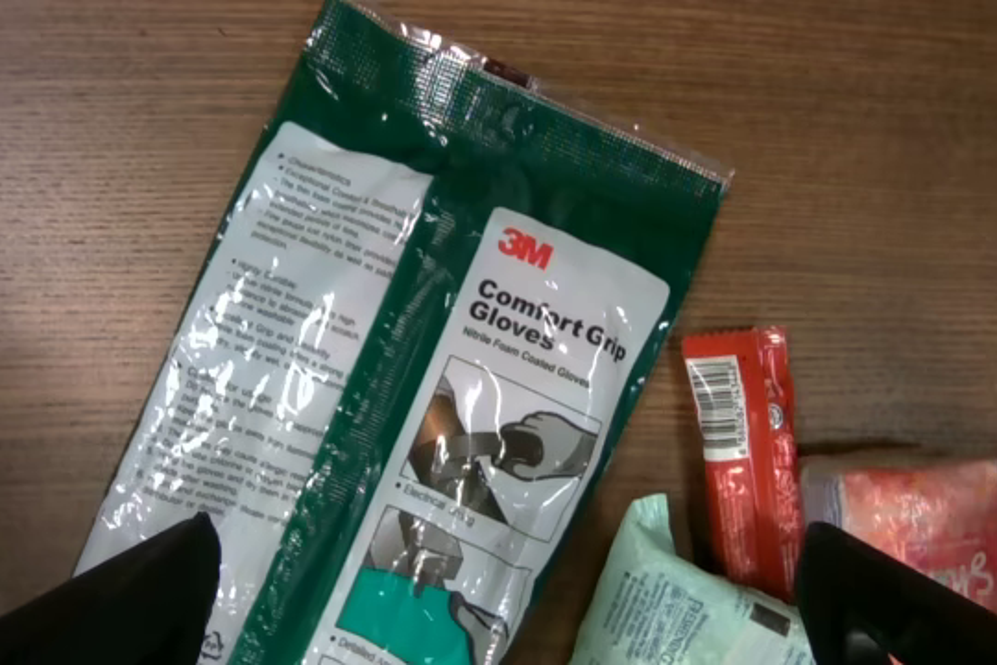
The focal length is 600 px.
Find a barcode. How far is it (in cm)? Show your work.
Pixel: (717, 381)
Endpoints: (711, 360), (731, 459)
Size in the image = sqrt((731 - 711)**2 + (459 - 360)**2) = 101 px
Real size ~ 3.1 cm
Depth = focal length * real size / size in the image = 600 * 3.1 / 101 = 18.4 cm
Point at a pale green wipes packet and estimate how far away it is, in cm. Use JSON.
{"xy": [671, 616], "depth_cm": 15.9}
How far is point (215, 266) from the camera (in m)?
0.175
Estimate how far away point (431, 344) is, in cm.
17.7
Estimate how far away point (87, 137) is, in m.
0.185
